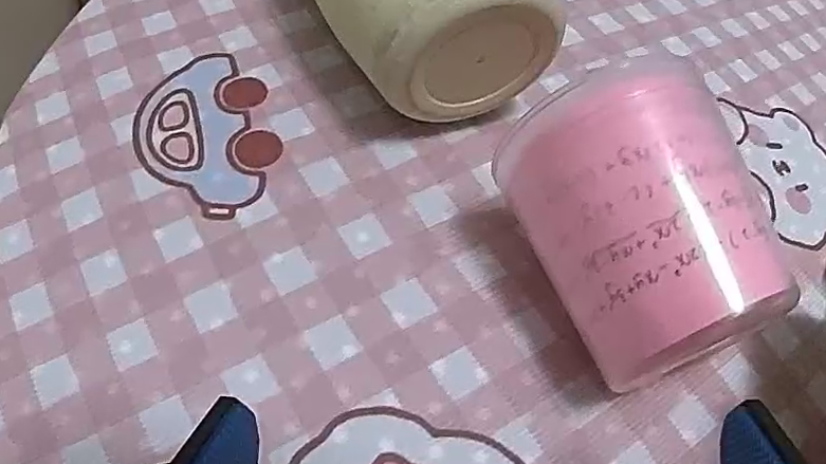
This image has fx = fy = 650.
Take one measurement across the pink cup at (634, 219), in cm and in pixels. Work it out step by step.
Real size ~ 5.7 cm
Endpoints: (543, 266), (744, 163)
Size in the image = sqrt((744 - 543)**2 + (266 - 163)**2) = 226 px
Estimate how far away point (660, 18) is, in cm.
28.3
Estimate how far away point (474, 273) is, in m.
0.185
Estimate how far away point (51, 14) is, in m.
0.893
